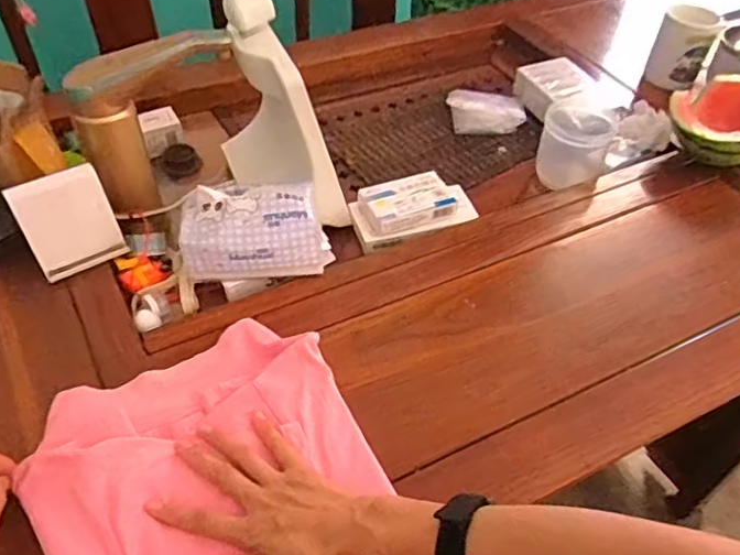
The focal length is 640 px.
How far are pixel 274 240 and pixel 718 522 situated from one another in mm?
1209

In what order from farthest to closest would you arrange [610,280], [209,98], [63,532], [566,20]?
[566,20] → [209,98] → [610,280] → [63,532]

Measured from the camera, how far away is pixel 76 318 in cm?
62.3

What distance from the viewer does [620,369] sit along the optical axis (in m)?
0.619

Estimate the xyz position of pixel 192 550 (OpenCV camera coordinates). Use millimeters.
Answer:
(-133, 204, 455)

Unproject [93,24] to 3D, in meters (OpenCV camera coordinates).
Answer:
(-0.533, -0.478, 1.316)

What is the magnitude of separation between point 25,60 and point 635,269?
1.147 metres

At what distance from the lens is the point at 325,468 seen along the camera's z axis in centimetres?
50.0

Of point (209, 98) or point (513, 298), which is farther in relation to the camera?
point (209, 98)

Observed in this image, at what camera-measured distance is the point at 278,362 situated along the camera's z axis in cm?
55.8

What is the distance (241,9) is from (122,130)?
0.555 feet

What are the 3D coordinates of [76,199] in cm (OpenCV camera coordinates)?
(-28.8, -7.3, 64.8)

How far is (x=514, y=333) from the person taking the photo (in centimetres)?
63.5

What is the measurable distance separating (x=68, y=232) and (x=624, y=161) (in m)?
0.706

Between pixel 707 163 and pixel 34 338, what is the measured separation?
2.683 feet

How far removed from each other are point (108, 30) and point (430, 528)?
125.9 cm

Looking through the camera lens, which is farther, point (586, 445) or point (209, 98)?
point (209, 98)

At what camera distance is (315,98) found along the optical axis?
1006 mm

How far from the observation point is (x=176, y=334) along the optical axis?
0.623 meters

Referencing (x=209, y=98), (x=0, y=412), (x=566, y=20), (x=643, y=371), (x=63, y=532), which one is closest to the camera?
(x=63, y=532)

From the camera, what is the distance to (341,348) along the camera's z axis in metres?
0.628

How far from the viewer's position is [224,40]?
0.658 meters

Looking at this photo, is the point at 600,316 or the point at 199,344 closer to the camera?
the point at 199,344
